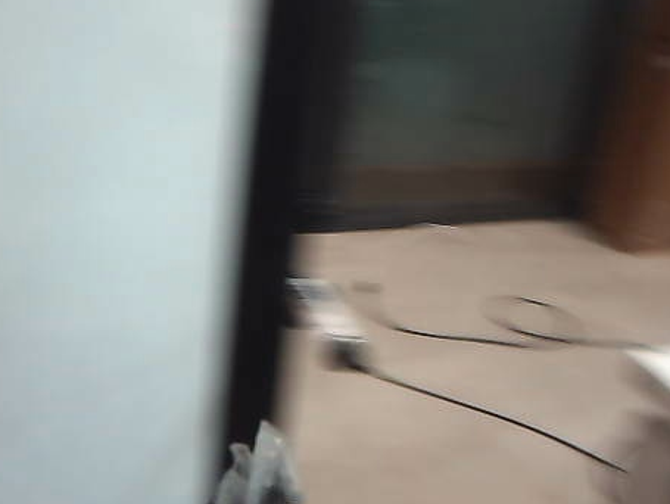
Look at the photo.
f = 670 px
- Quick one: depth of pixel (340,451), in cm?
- 148 centimeters, roughly.
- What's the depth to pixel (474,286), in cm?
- Maybe 227 centimeters.
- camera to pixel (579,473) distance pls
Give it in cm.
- Pixel (579,473) sits about 148 centimeters away.
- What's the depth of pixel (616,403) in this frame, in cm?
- The depth is 173 centimeters.
